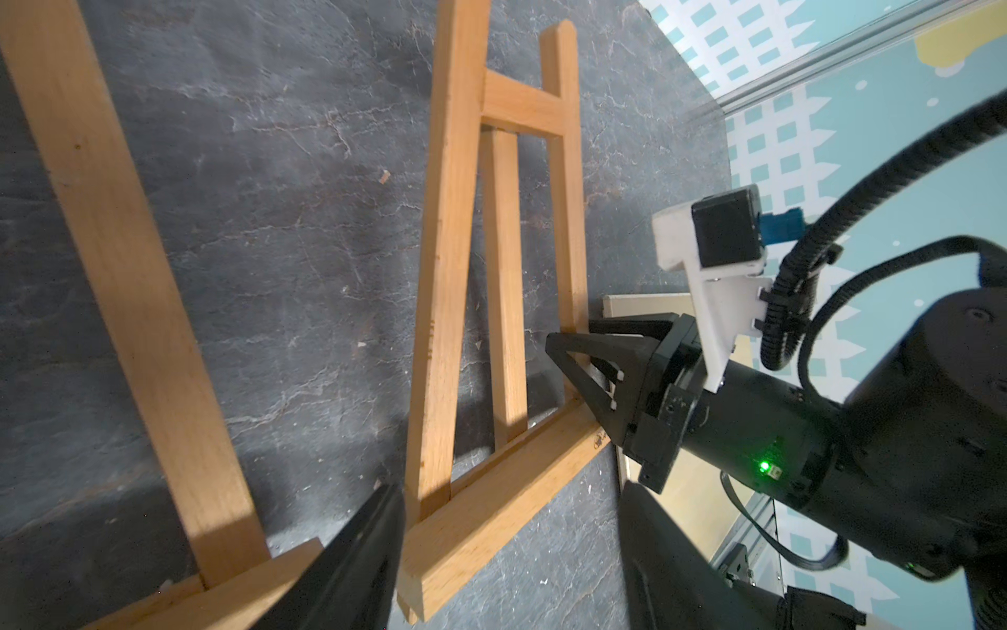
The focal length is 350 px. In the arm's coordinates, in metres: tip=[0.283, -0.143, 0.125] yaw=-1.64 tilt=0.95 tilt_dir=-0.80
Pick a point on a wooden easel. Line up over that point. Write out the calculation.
Wooden easel: pixel (467, 517)
Spot straight below the gripper: (355, 445)
Gap right in the image ~ 0.037 m
Gap up in the image ~ -0.030 m
Image right, in the arm's axes = (cos(yaw), sin(yaw)) = (cos(-1.64), sin(-1.64)) = (-0.069, -0.998)
Image up, in the arm's axes = (-sin(yaw), cos(yaw)) = (0.998, -0.069)
Move = gap right * image right + gap up * image up = 0.037 * (-0.069, -0.998) + (-0.030) * (0.998, -0.069) = (-0.032, -0.035) m
Goal = tip + move = (0.283, -0.143) + (-0.032, -0.035) = (0.251, -0.178) m
Distance to move = sqrt((-0.032)**2 + (-0.035)**2) = 0.047 m
Lined up already (within 0.02 m)? 0.047 >= 0.02, so no
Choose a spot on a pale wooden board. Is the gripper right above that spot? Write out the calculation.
Pale wooden board: pixel (110, 193)
Spot straight below the gripper: (355, 445)
Gap right in the image ~ -0.091 m
Gap up in the image ~ 0.084 m
Image right, in the arm's axes = (cos(yaw), sin(yaw)) = (cos(-1.64), sin(-1.64)) = (-0.069, -0.998)
Image up, in the arm's axes = (-sin(yaw), cos(yaw)) = (0.998, -0.069)
Move = gap right * image right + gap up * image up = -0.091 * (-0.069, -0.998) + 0.084 * (0.998, -0.069) = (0.090, 0.085) m
Goal = tip + move = (0.283, -0.143) + (0.090, 0.085) = (0.373, -0.058) m
Distance to move = sqrt(0.090**2 + 0.085**2) = 0.124 m
Lined up (within 0.02 m)? 0.124 >= 0.02, so no
